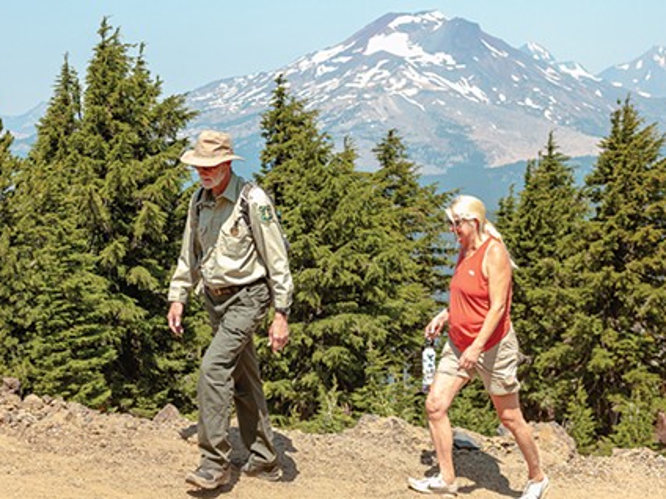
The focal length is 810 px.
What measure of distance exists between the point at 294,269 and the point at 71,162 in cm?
822

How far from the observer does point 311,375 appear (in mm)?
23924

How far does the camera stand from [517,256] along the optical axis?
100.0ft

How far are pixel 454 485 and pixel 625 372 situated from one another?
19.3 metres

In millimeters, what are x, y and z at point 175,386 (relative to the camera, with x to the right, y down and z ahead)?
(-4896, 4272, 25267)

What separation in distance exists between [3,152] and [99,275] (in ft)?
15.2

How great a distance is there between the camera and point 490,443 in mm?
9186

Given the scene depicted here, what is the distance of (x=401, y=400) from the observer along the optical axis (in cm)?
1305

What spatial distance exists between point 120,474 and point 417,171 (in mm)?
34694

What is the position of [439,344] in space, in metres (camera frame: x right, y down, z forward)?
(4.64, 4.15, 35.23)

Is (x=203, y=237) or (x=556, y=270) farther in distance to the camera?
(x=556, y=270)

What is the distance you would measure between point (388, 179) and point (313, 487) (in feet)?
99.6

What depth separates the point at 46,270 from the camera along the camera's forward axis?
2020 cm

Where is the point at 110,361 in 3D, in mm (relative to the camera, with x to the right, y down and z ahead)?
(-6485, 3284, 23826)

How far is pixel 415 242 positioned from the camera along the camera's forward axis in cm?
3365

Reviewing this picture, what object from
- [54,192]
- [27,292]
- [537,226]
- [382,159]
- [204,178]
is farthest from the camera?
[382,159]

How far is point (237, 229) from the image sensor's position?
6.22 metres

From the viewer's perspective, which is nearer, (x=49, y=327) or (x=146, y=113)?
(x=49, y=327)

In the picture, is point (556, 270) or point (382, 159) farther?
point (382, 159)

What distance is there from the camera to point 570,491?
7.71m

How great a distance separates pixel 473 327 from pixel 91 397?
50.6 ft

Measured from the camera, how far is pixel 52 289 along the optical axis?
19443mm

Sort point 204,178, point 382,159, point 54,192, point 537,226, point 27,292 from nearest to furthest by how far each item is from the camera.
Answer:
point 204,178, point 27,292, point 54,192, point 537,226, point 382,159
